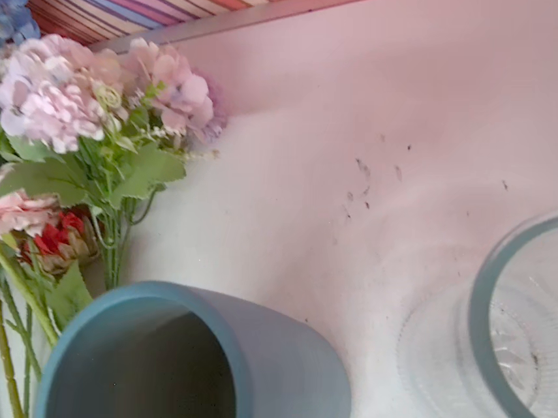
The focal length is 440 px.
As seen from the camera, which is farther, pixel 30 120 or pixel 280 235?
pixel 280 235

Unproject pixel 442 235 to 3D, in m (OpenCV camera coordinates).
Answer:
(0.117, 0.019, 0.334)

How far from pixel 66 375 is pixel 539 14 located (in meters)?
0.415

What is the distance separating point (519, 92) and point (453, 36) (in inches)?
2.73

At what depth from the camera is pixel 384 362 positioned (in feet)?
1.029

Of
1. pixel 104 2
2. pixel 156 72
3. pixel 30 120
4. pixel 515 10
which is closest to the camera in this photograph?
pixel 30 120

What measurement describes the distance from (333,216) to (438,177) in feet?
0.273

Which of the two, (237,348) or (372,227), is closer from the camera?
(237,348)

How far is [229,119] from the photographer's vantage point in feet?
1.316

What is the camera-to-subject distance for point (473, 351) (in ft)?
0.414

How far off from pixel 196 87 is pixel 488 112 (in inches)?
8.87

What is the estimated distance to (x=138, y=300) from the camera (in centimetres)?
13.3

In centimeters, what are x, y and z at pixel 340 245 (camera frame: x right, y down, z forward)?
(4.5, 2.7, 34.6)

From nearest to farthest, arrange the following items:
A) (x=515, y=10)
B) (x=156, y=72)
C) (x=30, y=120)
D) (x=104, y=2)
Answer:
(x=30, y=120) → (x=156, y=72) → (x=515, y=10) → (x=104, y=2)

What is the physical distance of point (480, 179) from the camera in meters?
0.343

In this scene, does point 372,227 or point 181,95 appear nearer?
point 181,95

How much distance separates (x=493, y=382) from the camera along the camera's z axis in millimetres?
123

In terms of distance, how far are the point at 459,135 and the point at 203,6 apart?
281 mm

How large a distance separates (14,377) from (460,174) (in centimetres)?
37.7

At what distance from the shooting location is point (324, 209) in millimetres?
358

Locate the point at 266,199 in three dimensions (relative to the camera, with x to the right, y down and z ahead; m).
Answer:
(-0.013, -0.007, 0.370)

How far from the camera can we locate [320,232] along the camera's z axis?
0.352m

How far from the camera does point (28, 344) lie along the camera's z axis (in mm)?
343
